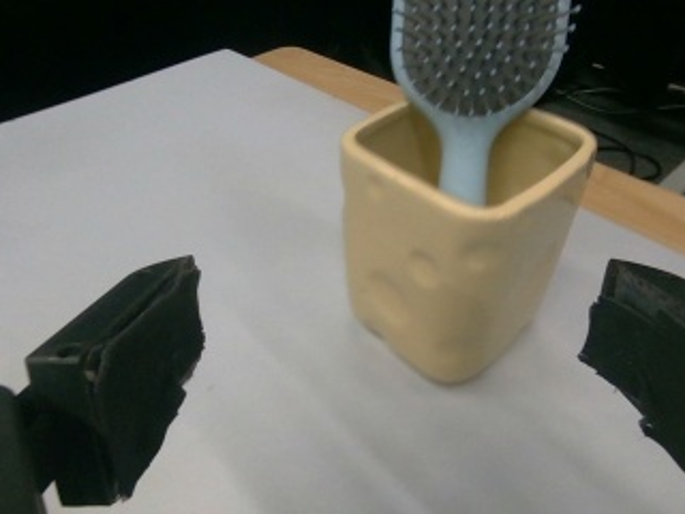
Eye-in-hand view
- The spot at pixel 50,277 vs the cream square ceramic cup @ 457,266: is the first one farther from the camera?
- Yes.
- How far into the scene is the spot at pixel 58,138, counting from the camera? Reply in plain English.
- Its depth is about 43.1 cm.
